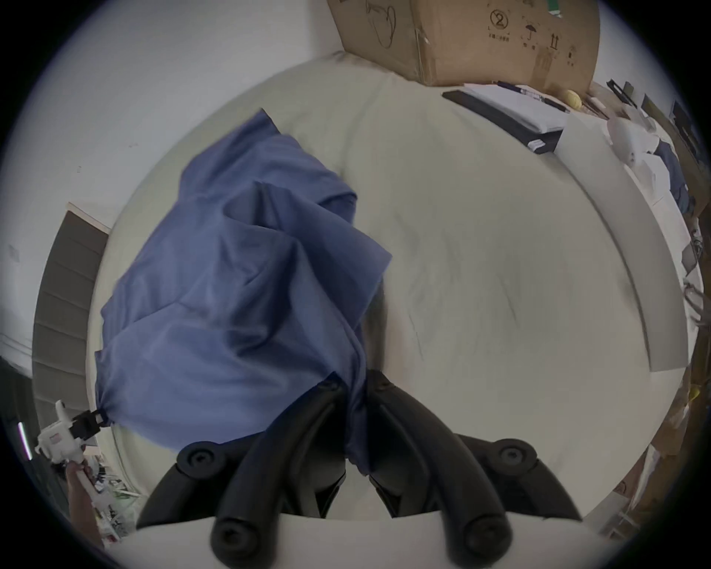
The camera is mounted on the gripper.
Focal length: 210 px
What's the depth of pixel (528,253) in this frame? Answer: 12 cm or so.
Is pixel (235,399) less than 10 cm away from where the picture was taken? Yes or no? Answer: no
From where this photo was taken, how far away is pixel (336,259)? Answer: Around 15 cm.
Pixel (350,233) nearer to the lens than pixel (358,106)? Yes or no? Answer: yes
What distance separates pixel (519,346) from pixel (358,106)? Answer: I'd say 32 cm.
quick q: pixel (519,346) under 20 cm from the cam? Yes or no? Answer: yes
